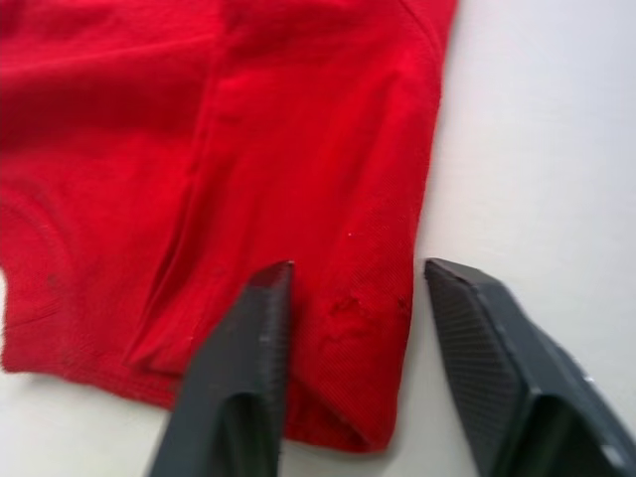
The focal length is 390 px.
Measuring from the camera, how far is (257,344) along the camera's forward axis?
0.064 m

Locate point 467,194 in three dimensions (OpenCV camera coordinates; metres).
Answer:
(0.041, -0.012, 0.107)

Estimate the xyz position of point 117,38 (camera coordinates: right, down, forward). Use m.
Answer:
(-0.078, -0.077, 0.149)

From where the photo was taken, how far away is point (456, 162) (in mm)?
111

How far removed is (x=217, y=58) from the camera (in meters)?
0.127

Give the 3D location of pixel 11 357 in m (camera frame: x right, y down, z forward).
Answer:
(-0.084, 0.033, 0.105)

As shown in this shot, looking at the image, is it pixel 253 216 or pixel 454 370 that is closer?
pixel 454 370

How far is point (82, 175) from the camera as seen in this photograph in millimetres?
128

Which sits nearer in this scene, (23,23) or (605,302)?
(605,302)

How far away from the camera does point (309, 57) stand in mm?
123

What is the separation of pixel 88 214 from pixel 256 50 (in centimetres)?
7.4

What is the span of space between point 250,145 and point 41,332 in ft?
0.258

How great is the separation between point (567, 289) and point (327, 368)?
2.36 inches

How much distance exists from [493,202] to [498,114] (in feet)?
0.098

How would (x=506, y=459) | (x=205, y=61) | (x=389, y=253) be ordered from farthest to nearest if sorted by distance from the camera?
(x=205, y=61)
(x=389, y=253)
(x=506, y=459)

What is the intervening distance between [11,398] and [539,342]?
13.6cm

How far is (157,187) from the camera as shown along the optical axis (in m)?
0.119

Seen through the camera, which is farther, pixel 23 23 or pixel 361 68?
pixel 23 23

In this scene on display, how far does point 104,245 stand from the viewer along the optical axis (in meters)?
0.113

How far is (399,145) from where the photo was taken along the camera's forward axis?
104mm

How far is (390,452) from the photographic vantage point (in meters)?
0.079

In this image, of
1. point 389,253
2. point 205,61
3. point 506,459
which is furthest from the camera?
point 205,61

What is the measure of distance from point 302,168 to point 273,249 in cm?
2.6
